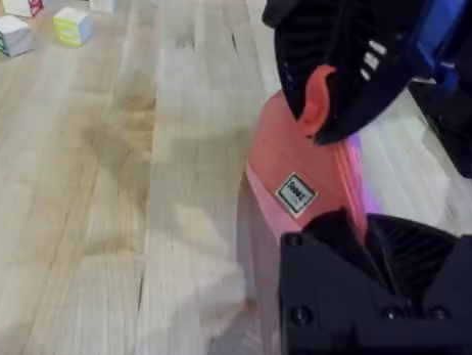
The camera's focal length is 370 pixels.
Question: How wide does the small printed label near (295, 193) measure, in mm? Format: JSON
Answer: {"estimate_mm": 19}

